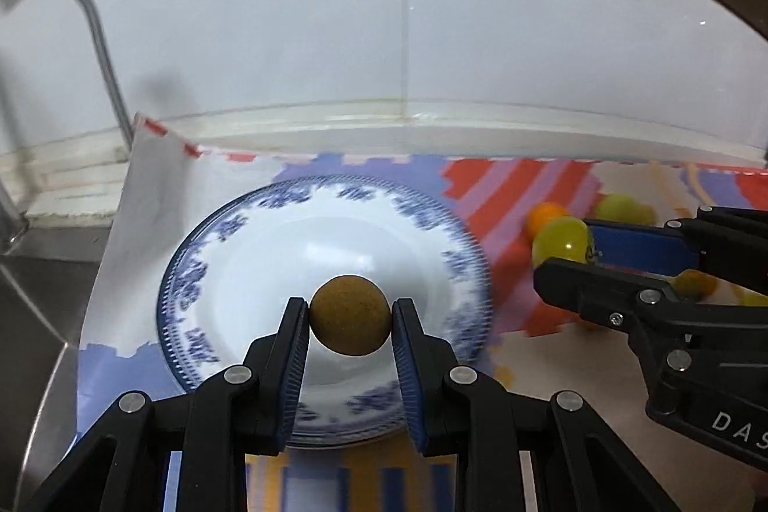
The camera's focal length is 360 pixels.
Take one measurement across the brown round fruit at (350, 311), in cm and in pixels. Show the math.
True size ≈ 2.8 cm
Endpoints: (350, 275), (350, 355)
Apparent size = 355 − 275 = 80 px
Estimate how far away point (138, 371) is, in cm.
19.2
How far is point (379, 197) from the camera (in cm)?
28.9
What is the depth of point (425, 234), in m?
0.257
